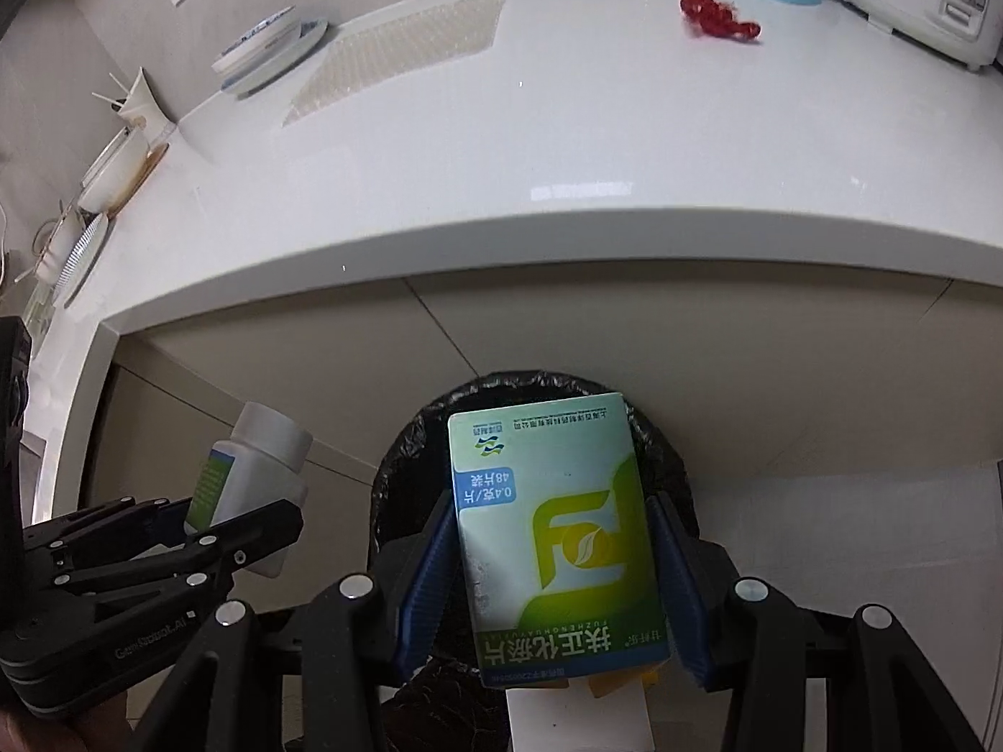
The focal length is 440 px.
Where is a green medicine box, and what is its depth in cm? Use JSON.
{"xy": [546, 479], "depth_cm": 11.0}
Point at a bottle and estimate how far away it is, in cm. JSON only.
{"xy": [254, 466], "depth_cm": 14.3}
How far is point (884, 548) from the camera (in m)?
0.800
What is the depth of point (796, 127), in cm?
19.9
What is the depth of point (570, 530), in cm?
10.5
